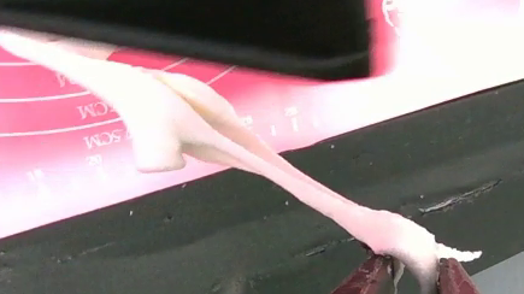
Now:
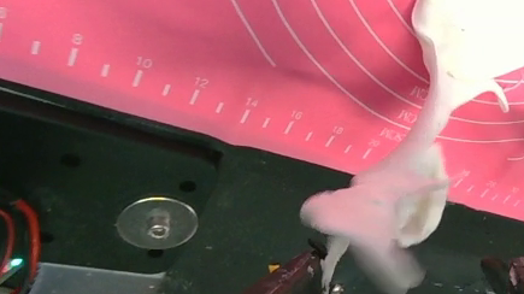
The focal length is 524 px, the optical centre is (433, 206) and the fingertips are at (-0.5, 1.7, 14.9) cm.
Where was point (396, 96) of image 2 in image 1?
[55, 99]
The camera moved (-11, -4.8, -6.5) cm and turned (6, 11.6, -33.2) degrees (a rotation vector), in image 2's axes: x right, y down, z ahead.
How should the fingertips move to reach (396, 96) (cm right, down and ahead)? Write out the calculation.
In image 1: (55, 99)
Lens distortion: small
Without the rotation = (55, 99) rotated by (-6, -11.6, 33.2) degrees = (21, -104)
Disparity in x = 21 − 396 = -375 px
Pixels from centre = 21 − 433 = -412 px
Depth = (focal length × move right − pixels from centre × move ahead) ÷ disparity = (524 × (-11) − (-412) × (-6.5)) ÷ (-375) = (-5764 − 2678) ÷ (-375) = -8442 ÷ (-375) = 22.5 cm
Right of the camera = (x − centre x) × depth ÷ focal length = (396 − 433) × 22.5 ÷ 524 = -1.6 cm
Down from the camera = (y − centre y) × depth ÷ focal length = (96 − 206) × 22.5 ÷ 524 = -4.7 cm
Offset = (right, down, depth) − fingertips = (-1.6, -4.7, 22.5) − (-0.5, 1.7, 14.9) = (-1.1, -6.4, 7.6) cm
If I closed now, would that point be between the fingertips? no
